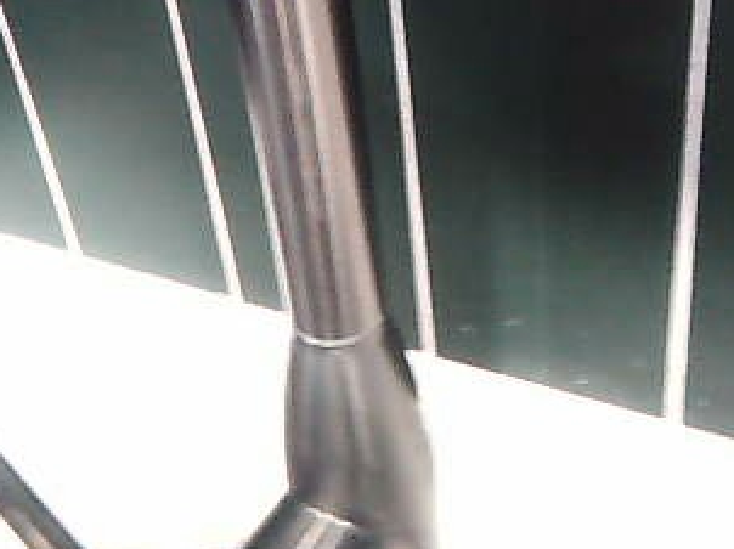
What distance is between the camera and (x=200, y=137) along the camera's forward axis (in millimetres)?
369

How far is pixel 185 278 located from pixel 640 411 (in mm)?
172

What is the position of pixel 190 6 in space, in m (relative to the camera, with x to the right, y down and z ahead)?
(-0.054, -0.083, 0.333)

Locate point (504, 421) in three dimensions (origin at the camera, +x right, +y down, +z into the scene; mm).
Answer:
(44, 47, 365)

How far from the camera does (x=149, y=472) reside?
1.397ft

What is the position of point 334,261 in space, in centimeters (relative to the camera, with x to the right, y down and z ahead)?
(-0.7, -0.3, 24.5)

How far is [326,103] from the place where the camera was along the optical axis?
21.9 cm

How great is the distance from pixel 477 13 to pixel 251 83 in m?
0.09

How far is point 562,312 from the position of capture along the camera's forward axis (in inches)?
13.52

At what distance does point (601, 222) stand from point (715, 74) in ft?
0.19

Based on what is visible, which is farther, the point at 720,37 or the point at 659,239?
the point at 659,239

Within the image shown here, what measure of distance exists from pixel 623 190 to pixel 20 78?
0.22 meters

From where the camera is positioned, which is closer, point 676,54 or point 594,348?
point 676,54

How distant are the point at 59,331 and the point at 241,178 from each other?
130 millimetres

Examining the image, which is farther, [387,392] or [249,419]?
[249,419]

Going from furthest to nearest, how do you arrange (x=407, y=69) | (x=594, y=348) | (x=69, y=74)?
(x=69, y=74), (x=594, y=348), (x=407, y=69)

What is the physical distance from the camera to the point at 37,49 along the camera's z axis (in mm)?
381

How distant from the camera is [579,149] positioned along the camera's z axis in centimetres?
30.2

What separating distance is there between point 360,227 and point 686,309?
0.12 metres

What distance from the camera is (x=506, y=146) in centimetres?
31.1

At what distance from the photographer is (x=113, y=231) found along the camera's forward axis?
428 mm

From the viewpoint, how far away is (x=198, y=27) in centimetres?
33.7

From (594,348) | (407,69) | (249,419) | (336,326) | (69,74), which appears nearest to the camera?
(336,326)
